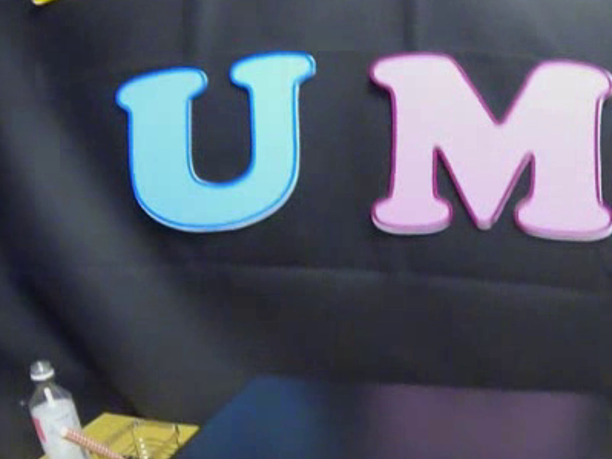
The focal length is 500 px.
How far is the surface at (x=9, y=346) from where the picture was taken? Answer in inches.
32.2in
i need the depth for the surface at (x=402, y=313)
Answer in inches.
28.6in
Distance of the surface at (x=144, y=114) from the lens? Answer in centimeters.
78.7cm
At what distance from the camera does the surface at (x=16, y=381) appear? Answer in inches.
32.1in
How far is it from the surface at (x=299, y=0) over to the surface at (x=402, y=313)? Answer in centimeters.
60.0cm
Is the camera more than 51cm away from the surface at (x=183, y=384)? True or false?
true
